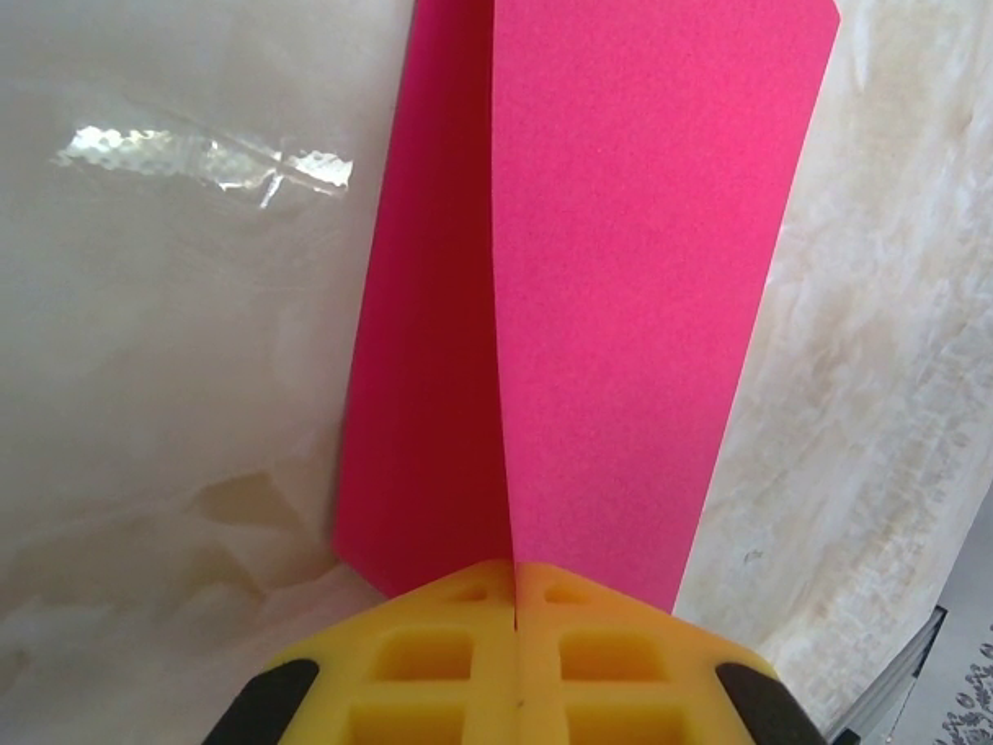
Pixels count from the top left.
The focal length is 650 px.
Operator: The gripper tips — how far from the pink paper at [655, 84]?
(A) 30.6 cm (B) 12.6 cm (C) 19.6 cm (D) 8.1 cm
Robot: D
